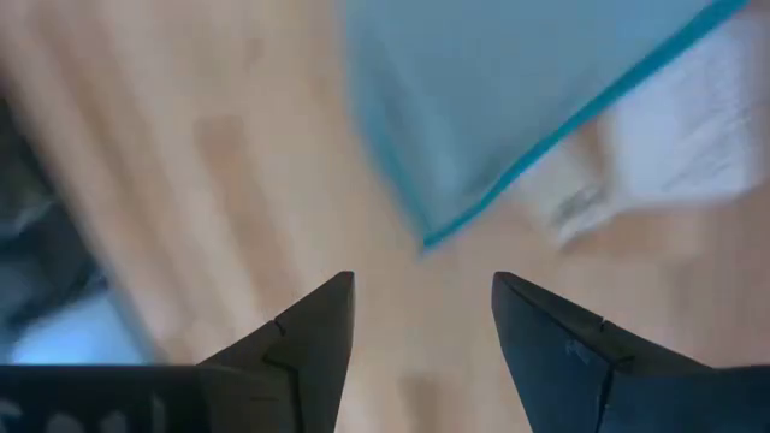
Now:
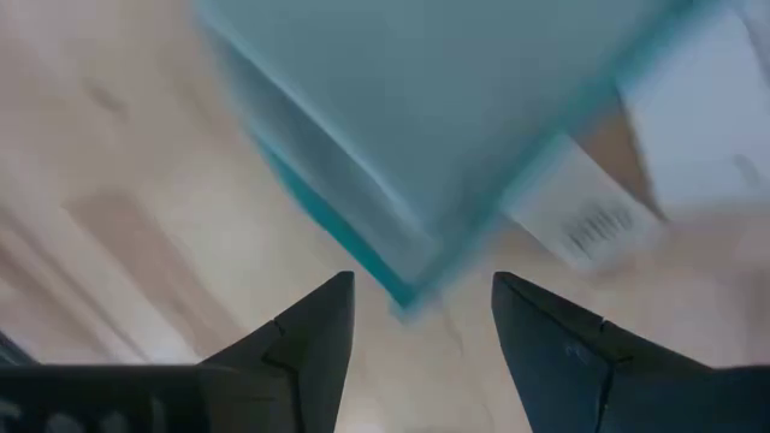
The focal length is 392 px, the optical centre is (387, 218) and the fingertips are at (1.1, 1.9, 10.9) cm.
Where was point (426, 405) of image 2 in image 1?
[427, 349]
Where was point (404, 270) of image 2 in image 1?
[434, 219]
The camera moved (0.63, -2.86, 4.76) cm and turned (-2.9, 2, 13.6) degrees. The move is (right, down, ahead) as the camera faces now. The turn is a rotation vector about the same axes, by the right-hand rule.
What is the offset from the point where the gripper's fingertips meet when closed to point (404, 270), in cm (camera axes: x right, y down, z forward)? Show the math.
In image 1: (434, 219)
Lens distortion: small
With the camera's turn undone = (434, 219) rotated by (2.9, -2, -13.6) degrees = (417, 190)
Parallax in y = 190 - 270 = -80 px
Pixels from centre = 190 - 218 = -28 px
Depth = (focal length × move down - pixels from centre × move ahead) / parallax = (392 × (-2.86) - (-28) × 4.76) / (-80) = (-1121.12 - (-133.28)) / (-80) = -987.84 / (-80) = 12.3 cm
Right of the camera = (x - centre x) × depth / focal length = (404 - 387) × 12.3 / 392 = 0.5 cm
Down from the camera = (y - centre y) × depth / focal length = (270 - 218) × 12.3 / 392 = 1.6 cm
From the fingertips = (right, down, depth) - fingertips = (0.5, 1.6, 12.3) - (1.1, 1.9, 10.9) = (-0.6, -0.3, 1.4) cm
Would the fingertips close on that exact spot? maybe
